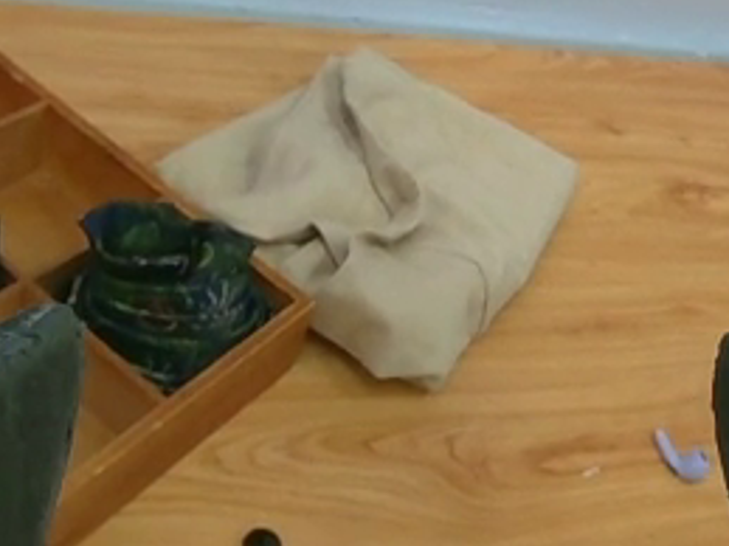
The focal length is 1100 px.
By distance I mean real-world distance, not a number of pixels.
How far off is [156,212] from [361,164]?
6.18 inches

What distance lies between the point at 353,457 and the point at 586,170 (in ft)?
0.952

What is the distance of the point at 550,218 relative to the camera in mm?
628

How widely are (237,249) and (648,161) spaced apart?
35.5 cm

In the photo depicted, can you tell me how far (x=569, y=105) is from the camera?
752 millimetres

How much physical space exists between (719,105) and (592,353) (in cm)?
30.3

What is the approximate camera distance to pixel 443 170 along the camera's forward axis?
0.622m

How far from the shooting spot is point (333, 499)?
1.607 feet

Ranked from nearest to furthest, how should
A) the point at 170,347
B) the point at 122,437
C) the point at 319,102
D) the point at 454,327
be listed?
the point at 122,437
the point at 170,347
the point at 454,327
the point at 319,102

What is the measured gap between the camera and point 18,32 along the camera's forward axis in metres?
0.652

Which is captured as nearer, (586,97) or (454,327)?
(454,327)

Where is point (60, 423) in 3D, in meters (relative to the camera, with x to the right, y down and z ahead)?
(-0.040, 0.020, 0.146)

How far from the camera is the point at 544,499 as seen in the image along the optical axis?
51.9 cm

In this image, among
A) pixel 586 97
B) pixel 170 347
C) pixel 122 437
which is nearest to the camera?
pixel 122 437

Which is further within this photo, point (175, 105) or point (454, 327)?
point (175, 105)

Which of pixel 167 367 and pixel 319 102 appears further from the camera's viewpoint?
pixel 319 102

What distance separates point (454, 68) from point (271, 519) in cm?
37.9

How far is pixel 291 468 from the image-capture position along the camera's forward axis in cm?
49.6

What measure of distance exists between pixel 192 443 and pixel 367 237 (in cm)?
12.6

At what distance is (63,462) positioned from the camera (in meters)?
0.148

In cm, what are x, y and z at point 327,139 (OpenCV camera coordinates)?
(-2.0, -7.4, 60.1)

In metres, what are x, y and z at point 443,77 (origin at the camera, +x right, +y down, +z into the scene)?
(0.053, -0.133, 0.737)

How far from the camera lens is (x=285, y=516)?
47.8 centimetres
